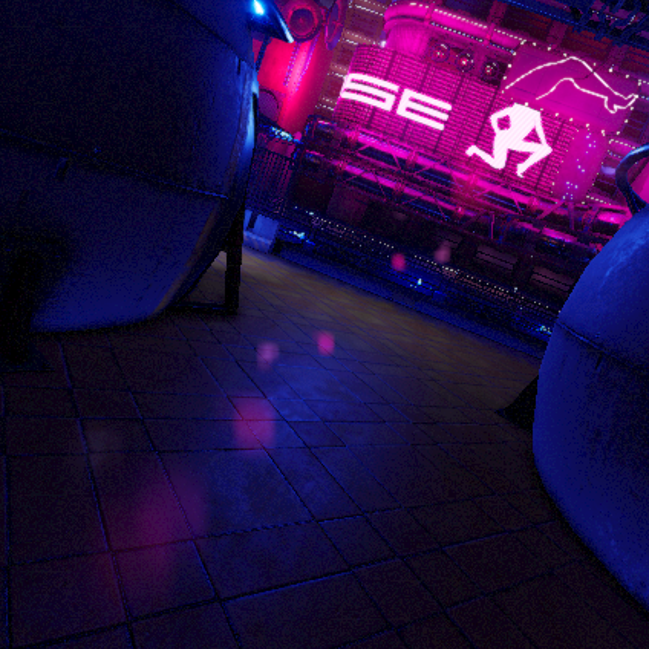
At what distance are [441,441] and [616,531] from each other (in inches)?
78.3

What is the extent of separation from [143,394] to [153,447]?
31.6 inches

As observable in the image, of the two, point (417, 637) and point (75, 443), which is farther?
point (75, 443)

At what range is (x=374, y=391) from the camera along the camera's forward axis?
21.2 feet

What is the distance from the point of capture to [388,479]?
439cm

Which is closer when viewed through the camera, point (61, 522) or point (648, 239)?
point (61, 522)

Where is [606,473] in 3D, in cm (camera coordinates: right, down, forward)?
(243, 127, 408)

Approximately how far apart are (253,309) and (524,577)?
565 centimetres

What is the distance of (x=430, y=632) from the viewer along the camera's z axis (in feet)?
9.49

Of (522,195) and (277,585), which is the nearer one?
(277,585)

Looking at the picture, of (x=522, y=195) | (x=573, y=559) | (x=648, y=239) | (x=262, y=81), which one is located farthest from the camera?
(x=262, y=81)

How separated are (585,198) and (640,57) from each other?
12077 millimetres

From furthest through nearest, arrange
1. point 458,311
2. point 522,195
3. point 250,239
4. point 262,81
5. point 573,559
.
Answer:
point 262,81 → point 522,195 → point 458,311 → point 250,239 → point 573,559

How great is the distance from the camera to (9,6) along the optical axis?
342 cm

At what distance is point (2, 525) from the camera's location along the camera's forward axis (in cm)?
269

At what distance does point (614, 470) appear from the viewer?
13.1 feet

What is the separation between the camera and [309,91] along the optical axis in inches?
2098

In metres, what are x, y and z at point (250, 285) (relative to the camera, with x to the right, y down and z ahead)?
(-1.42, -0.80, 9.80)

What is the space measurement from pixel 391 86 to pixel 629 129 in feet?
64.1

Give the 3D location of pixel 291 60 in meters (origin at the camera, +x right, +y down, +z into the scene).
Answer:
(-3.14, -26.33, 47.71)

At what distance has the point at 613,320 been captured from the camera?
4.38m

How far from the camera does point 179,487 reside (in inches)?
134

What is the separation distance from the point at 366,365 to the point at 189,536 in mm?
4680
